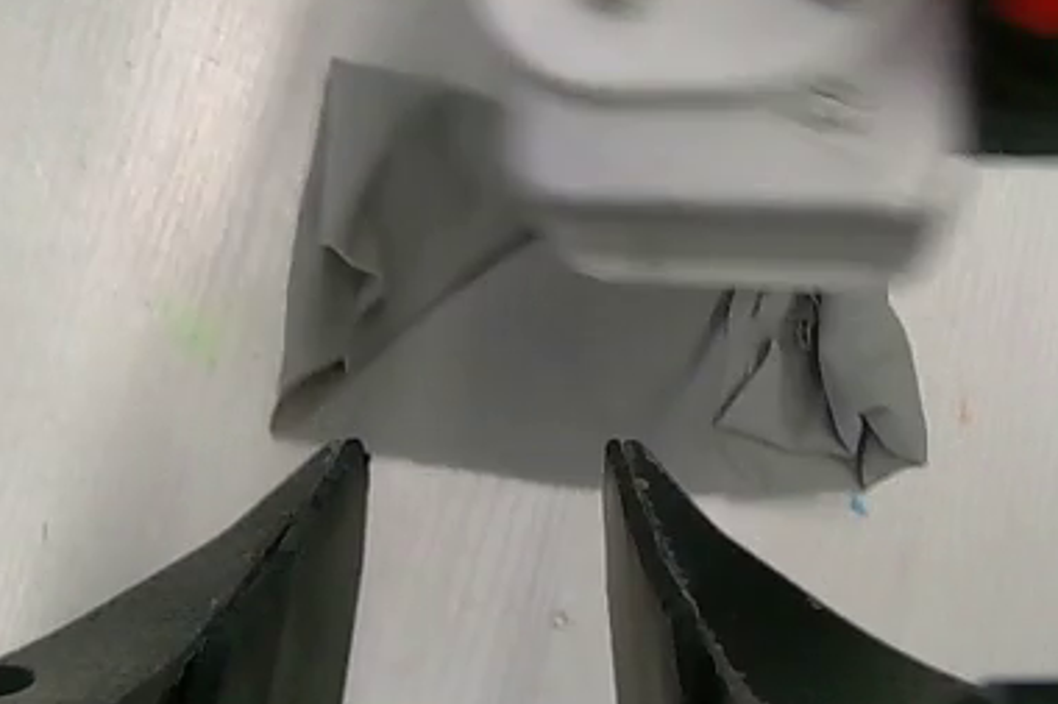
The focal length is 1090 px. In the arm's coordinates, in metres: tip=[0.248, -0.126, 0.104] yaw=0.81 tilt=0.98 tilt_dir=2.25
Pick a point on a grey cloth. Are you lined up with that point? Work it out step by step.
Grey cloth: at (449, 343)
Where the gripper would land if lowered vertically: (423, 443)
Error right in the image ~ 0.006 m
Error up in the image ~ 0.023 m
Image right, in the arm's axes = (cos(yaw), sin(yaw)) = (cos(0.81), sin(0.81)) = (0.689, 0.724)
Image up, in the arm's axes = (-sin(yaw), cos(yaw)) = (-0.724, 0.689)
Move = error right * image right + error up * image up = 0.006 * (0.689, 0.724) + 0.023 * (-0.724, 0.689) = (-0.013, 0.020) m
New position = tip + move = (0.248, -0.126) + (-0.013, 0.020) = (0.235, -0.106) m
Length of the move = sqrt((-0.013)**2 + 0.020**2) = 0.024 m
Lined up (within 0.02 m)? 0.024 >= 0.02, so no
